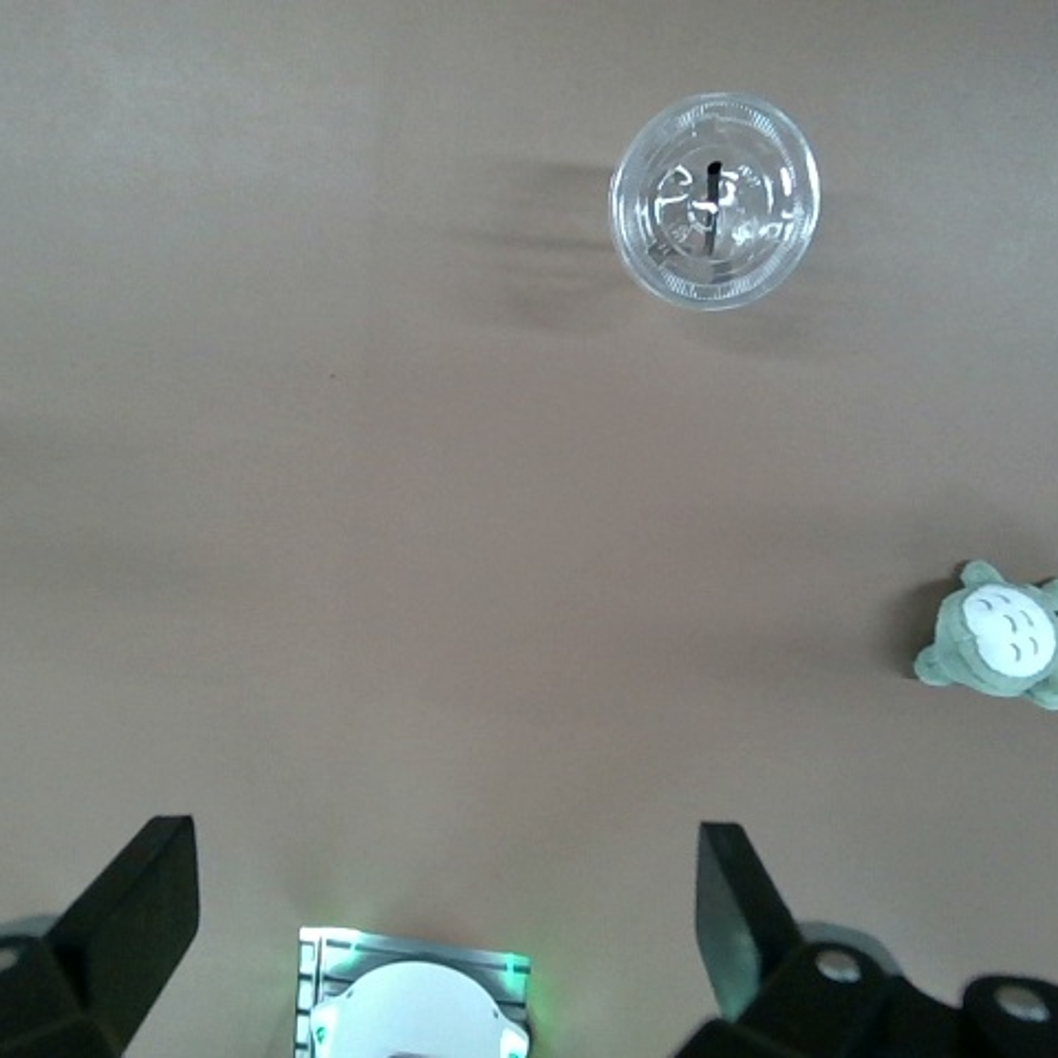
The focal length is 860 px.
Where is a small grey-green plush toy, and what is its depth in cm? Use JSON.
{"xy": [1008, 640], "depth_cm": 54.5}
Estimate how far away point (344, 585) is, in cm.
62.6
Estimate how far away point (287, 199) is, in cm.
54.9
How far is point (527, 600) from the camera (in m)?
0.62
